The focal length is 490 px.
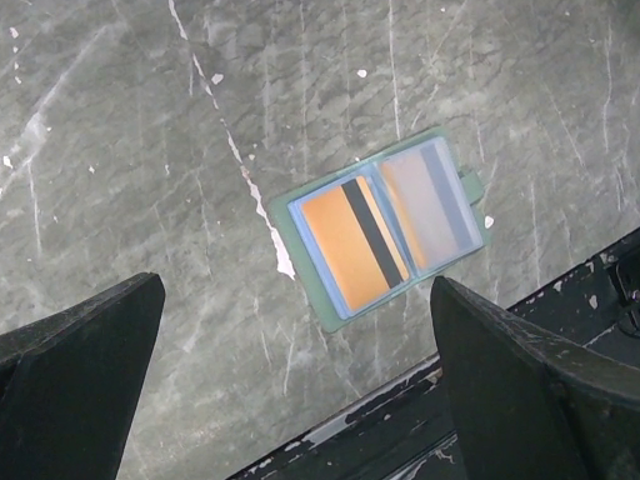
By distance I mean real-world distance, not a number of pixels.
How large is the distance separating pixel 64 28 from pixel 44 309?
18.2 cm

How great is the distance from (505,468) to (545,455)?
0.019m

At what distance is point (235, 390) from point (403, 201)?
18.3 cm

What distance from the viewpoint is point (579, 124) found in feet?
1.457

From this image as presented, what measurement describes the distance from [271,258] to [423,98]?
179mm

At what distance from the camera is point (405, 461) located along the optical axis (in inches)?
14.71

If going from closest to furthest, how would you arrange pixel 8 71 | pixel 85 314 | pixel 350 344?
pixel 85 314 → pixel 8 71 → pixel 350 344

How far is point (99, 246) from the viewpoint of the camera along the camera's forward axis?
1.029 feet

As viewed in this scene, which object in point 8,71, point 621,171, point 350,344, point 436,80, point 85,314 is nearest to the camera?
point 85,314

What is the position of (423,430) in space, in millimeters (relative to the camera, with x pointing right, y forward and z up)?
(79, 379, -146)

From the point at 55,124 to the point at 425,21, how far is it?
29.1cm

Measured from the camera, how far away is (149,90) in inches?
12.88

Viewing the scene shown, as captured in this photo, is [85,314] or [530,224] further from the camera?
[530,224]

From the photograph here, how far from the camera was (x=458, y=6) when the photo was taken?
16.08 inches

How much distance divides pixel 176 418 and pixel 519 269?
29.4 centimetres

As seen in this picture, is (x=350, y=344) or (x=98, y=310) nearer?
(x=98, y=310)

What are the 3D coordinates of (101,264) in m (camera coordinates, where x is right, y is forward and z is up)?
(-0.141, 0.314, -0.016)

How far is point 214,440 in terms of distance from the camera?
1.089 ft

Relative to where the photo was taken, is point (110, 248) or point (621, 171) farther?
point (621, 171)

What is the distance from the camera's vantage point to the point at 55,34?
0.310 meters

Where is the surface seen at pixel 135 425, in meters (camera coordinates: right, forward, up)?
(-0.119, 0.317, -0.120)

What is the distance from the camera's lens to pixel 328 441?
356 mm

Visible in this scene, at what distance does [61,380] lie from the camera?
95 mm
